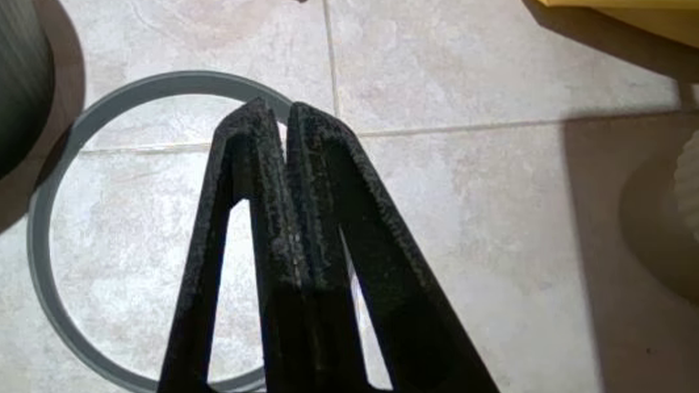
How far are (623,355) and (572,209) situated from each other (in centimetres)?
11.6

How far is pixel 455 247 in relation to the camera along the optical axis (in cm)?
68.2

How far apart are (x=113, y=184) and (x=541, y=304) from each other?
347 millimetres

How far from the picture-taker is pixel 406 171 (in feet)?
2.255

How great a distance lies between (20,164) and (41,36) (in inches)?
4.39

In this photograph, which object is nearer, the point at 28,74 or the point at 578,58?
the point at 28,74

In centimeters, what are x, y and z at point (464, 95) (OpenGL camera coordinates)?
(9.0, 8.2, -70.3)

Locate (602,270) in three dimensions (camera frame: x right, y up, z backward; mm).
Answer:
(192, -56, -694)

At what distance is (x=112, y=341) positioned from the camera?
2.089ft

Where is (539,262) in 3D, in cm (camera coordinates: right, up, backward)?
(14.3, -5.0, -68.8)

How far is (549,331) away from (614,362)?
0.052m

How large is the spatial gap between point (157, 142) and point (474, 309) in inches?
11.06

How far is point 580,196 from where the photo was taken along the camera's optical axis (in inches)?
27.61

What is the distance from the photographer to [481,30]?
2.341 ft

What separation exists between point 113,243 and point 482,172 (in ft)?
0.978

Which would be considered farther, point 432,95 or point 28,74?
point 432,95

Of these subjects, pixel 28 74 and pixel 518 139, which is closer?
pixel 28 74

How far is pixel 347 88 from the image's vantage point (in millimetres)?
693

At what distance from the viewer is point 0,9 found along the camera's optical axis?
0.467 metres

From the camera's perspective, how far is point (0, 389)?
617 millimetres

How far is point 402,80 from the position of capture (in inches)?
27.54
